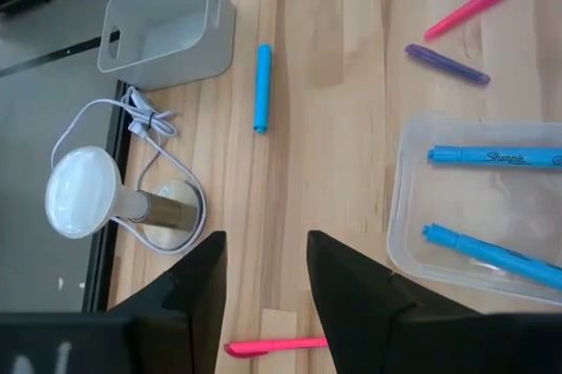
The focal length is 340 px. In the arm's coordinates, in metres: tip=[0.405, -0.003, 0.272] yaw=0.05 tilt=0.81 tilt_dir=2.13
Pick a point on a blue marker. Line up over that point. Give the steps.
Blue marker: at (531, 268)
Going straight down, the gripper lands at: (374, 288)
Error right in the image ≈ 0.126 m
Error up in the image ≈ 0.011 m
Image right, in the arm's axes = (cos(yaw), sin(yaw)) = (cos(0.05), sin(0.05)) = (0.999, 0.050)
Image up, in the arm's axes = (-sin(yaw), cos(yaw)) = (-0.050, 0.999)
Move = error right × image right + error up × image up = 0.126 × (0.999, 0.050) + 0.011 × (-0.050, 0.999) = (0.125, 0.017) m
Target = tip + move = (0.405, -0.003) + (0.125, 0.017) = (0.530, 0.014) m
Length of the move = √(0.125² + 0.017²) = 0.126 m
Lined up already (within 0.02 m)? 0.126 ≥ 0.02, so no
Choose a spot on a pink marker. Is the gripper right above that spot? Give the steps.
Pink marker: at (241, 349)
Going straight down, the gripper lands at: (374, 288)
Error right in the image ≈ -0.149 m
Error up in the image ≈ -0.063 m
Image right, in the arm's axes = (cos(yaw), sin(yaw)) = (cos(0.05), sin(0.05)) = (0.999, 0.050)
Image up, in the arm's axes = (-sin(yaw), cos(yaw)) = (-0.050, 0.999)
Move = error right × image right + error up × image up = -0.149 × (0.999, 0.050) + (-0.063) × (-0.050, 0.999) = (-0.146, -0.070) m
Target = tip + move = (0.405, -0.003) + (-0.146, -0.070) = (0.259, -0.073) m
Length of the move = √((-0.146)² + (-0.070)²) = 0.162 m
Lined up (within 0.02 m)? 0.162 ≥ 0.02, so no
